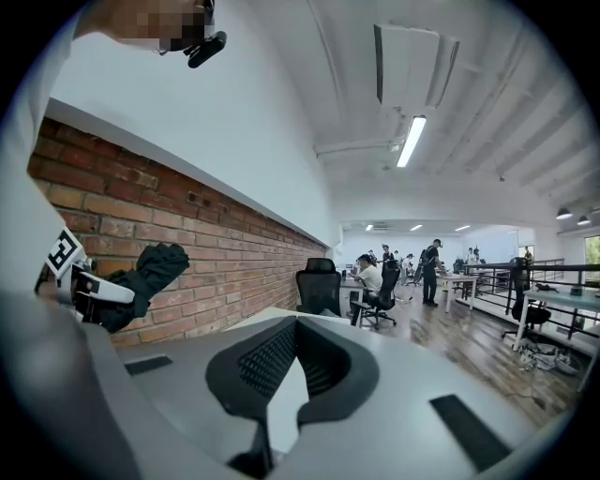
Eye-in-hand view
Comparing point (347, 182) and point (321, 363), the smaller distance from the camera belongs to point (321, 363).
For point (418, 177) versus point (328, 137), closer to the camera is point (328, 137).
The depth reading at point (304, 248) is 1.83 metres.
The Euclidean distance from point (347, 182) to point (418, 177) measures 1.75 metres.
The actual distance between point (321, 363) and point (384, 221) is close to 3.57 metres.
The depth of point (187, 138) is 0.32 metres.
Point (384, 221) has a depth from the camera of 3.00 metres.
